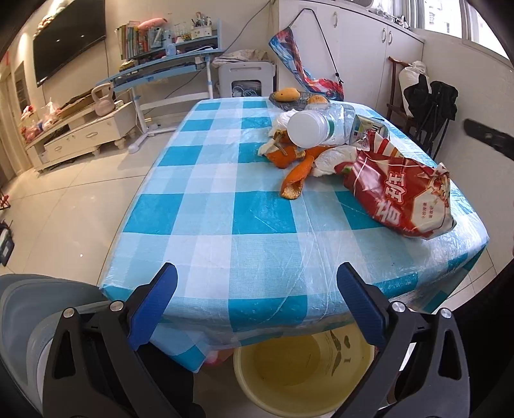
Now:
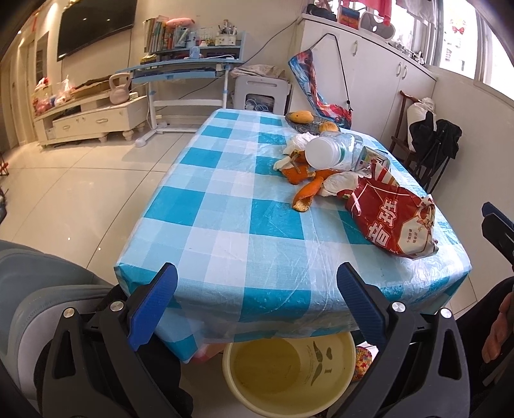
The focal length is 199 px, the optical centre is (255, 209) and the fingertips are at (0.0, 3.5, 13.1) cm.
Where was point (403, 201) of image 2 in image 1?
[411, 173]
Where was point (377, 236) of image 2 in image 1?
[387, 213]
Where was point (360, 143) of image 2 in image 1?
[352, 113]
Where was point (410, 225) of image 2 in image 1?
[423, 199]
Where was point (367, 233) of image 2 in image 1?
[375, 212]
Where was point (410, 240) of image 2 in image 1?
[425, 215]
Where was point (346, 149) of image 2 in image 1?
[336, 120]
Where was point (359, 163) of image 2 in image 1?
[353, 135]
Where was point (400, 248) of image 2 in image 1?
[414, 226]
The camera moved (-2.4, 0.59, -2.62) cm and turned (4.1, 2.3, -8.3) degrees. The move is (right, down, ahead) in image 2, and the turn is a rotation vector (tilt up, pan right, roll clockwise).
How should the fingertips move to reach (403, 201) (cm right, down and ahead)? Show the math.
Match in image 1: (411, 173)
Lens distortion: too large to triangulate
Depth: about 17.3 cm
Right of the camera: about 16.1 cm
Down from the camera: about -0.8 cm
Offset = (right, down, depth) - fingertips = (16.1, -0.8, 17.3) - (0.0, 3.5, 13.1) = (16.1, -4.3, 4.2) cm
If I closed now, would that point be between the fingertips? no
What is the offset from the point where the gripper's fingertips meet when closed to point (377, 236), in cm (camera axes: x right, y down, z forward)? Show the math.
Match in image 1: (387, 213)
Lens distortion: too large to triangulate
Depth: about 18.7 cm
Right of the camera: about 13.3 cm
Down from the camera: about 3.0 cm
Offset = (right, down, depth) - fingertips = (13.3, 3.0, 18.7) - (0.0, 3.5, 13.1) = (13.3, -0.5, 5.6) cm
If I closed now, would that point be between the fingertips? no
